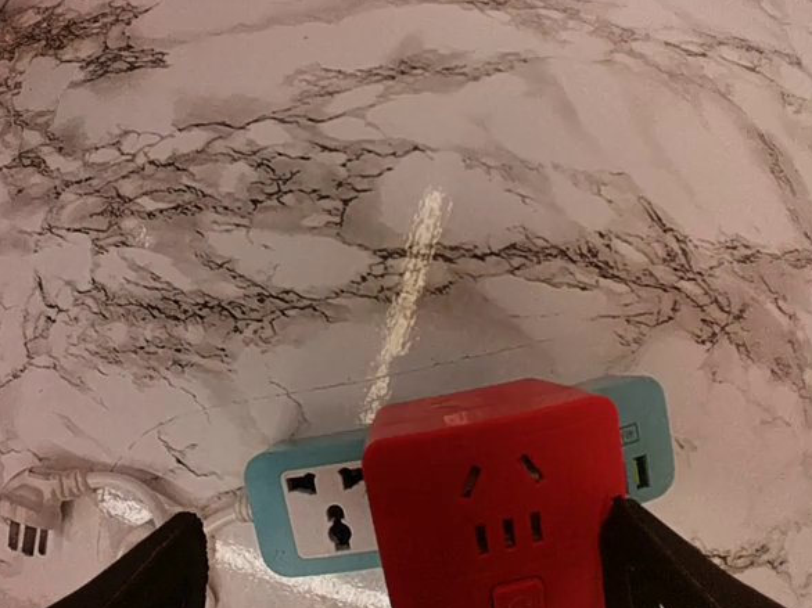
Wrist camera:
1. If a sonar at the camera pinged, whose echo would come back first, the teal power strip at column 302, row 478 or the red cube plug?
The red cube plug
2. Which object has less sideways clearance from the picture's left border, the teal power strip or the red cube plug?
The teal power strip
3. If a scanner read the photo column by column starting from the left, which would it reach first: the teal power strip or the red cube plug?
The teal power strip
